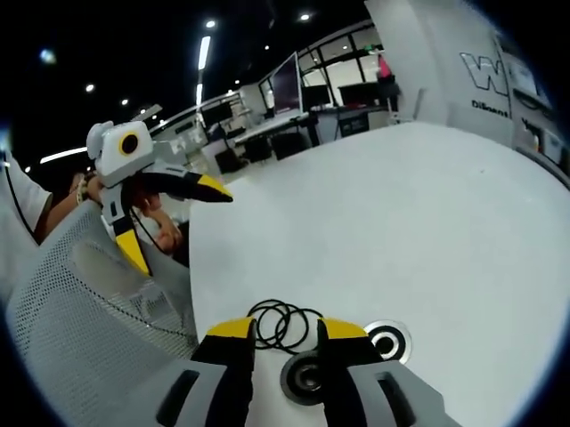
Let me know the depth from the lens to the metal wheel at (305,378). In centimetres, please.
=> 9.1 centimetres
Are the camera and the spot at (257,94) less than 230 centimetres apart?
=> no
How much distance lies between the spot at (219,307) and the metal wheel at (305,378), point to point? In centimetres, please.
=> 12.2 centimetres
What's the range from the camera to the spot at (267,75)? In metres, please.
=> 3.988 metres
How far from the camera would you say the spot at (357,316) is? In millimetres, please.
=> 136 millimetres
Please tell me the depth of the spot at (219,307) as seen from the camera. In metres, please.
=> 0.179 metres
